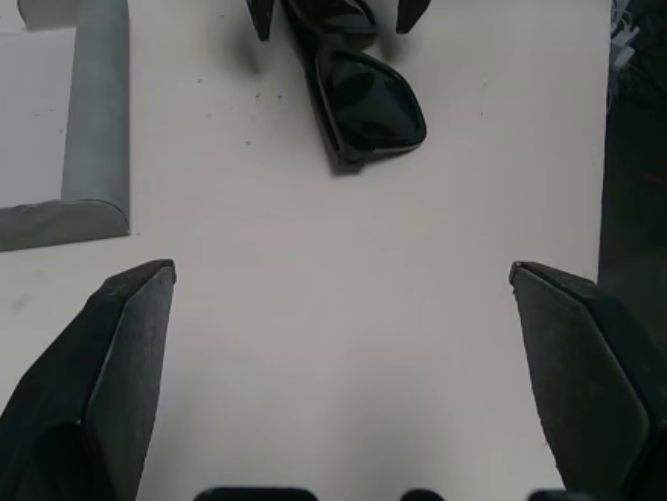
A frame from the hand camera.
<question>Tell me the distance between the spot at (223,299) and the spot at (20,137). Use inches.</question>
<answer>5.2</answer>
<question>Which is closer to the camera if you compare the spot at (390,51) and the spot at (491,180)?</question>
<answer>spot at (491,180)</answer>
<question>is the spot at (127,107) closer than 20 inches to the camera
Reply YES or NO.</question>
<answer>YES</answer>
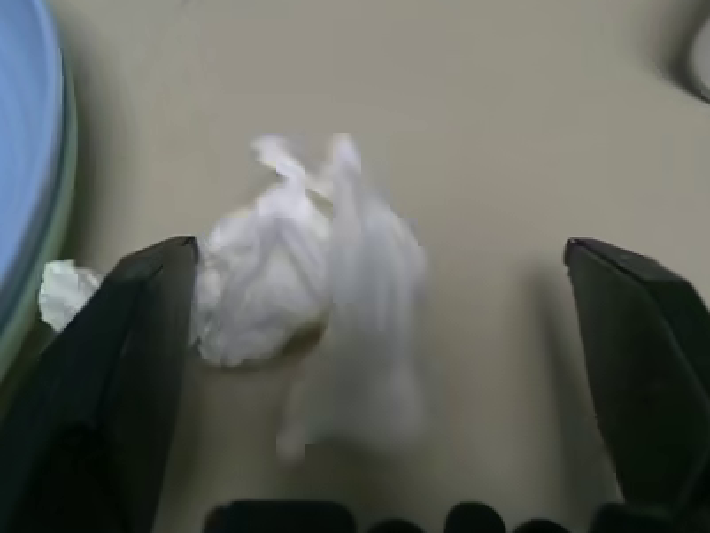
<question>Tell me the distance between the spot at (22,307) and the spot at (346,133). Use inches.</question>
<answer>3.1</answer>
<question>Which is closer to the camera if you compare the spot at (346,133) and the spot at (455,470)?</question>
<answer>spot at (455,470)</answer>
<question>is the spot at (209,158) closer than 10 inches to the camera
Reply YES or NO.</question>
<answer>YES</answer>
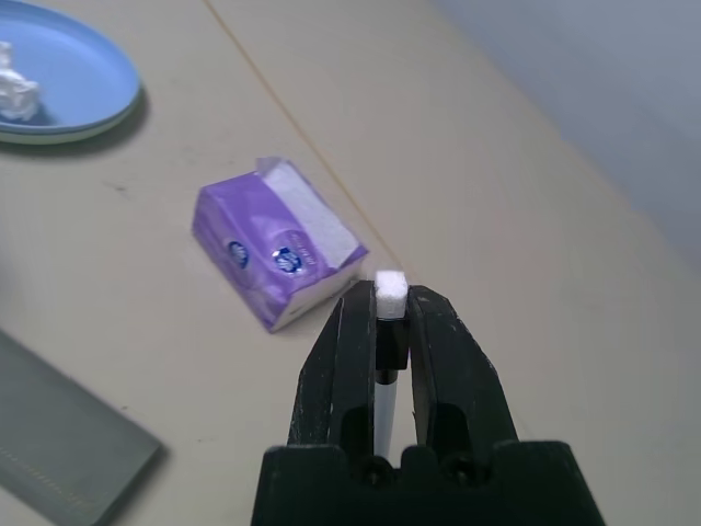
<question>Tell me the distance between the spot at (340,109) and the spot at (43,230). Use inches.</question>
<answer>16.6</answer>
<question>Which is closer to the camera if you compare the spot at (225,53) and the spot at (43,230)?</question>
<answer>spot at (43,230)</answer>
<question>is the spot at (291,202) closer than 40 inches to the camera
Reply YES or NO.</question>
<answer>YES</answer>
